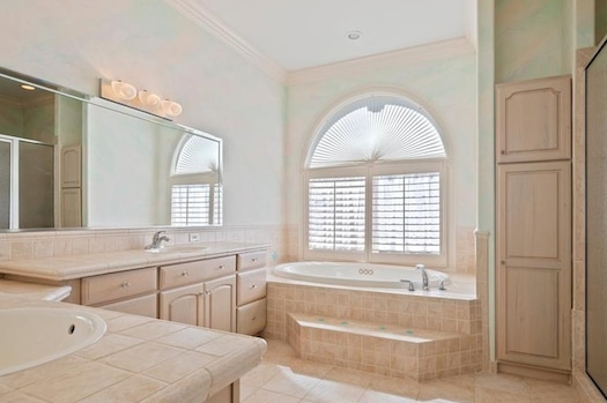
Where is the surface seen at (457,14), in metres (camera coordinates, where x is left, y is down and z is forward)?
(-1.40, -1.70, 3.26)

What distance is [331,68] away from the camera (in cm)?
433

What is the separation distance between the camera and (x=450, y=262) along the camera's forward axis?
3.67 meters

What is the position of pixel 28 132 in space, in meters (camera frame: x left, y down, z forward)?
(1.56, -0.39, 2.09)

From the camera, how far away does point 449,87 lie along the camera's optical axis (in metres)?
3.78

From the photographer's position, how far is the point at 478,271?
2.64m

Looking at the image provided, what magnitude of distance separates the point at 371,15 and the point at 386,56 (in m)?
0.81

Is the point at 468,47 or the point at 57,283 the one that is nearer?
the point at 57,283

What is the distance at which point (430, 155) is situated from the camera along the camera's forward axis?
3.88 meters

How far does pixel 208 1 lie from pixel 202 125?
1.03m

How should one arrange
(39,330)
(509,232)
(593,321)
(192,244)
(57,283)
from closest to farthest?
(39,330) → (57,283) → (593,321) → (509,232) → (192,244)

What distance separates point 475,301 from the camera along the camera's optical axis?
2.61m

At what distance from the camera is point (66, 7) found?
2.28 meters

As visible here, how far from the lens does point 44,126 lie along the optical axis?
2152mm

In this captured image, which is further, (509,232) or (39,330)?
(509,232)

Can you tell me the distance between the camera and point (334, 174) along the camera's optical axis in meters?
4.40

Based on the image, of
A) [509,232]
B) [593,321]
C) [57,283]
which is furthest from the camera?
[509,232]

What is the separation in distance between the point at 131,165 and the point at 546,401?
3.25 meters

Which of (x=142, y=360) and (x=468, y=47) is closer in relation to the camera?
(x=142, y=360)

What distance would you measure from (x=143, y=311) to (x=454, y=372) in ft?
7.13

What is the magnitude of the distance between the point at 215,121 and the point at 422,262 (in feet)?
8.52

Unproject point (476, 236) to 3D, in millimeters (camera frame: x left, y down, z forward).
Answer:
(-1338, 270, 2675)

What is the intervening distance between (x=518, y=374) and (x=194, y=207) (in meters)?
2.92
